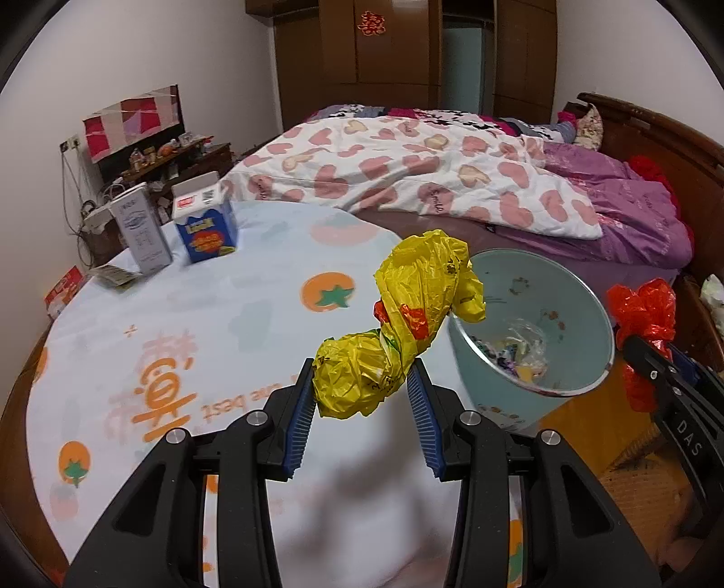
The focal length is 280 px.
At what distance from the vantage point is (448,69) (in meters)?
2.727

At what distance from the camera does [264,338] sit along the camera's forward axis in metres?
0.244

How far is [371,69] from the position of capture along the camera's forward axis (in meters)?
2.362

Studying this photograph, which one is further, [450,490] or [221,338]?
[221,338]

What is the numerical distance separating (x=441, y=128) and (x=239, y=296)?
1.161 m

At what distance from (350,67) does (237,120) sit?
1458mm

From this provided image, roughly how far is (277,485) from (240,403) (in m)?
0.076

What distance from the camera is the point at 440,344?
22.6 cm

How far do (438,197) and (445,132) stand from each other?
20.78 inches

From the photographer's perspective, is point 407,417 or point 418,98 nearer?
point 407,417

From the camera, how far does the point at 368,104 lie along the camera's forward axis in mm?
2697

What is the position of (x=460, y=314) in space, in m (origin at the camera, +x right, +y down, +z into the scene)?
(0.051, 0.009, 0.137)

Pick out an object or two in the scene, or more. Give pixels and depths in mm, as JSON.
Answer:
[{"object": "cluttered shelf", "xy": [172, 153], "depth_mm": 1487}]

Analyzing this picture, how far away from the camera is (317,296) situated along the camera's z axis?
27.6 centimetres

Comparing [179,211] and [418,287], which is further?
[179,211]

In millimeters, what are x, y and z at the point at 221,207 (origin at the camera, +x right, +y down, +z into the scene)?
(-181, -115, 314)

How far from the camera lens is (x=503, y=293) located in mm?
386

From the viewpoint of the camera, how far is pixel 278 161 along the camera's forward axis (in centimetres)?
85.4
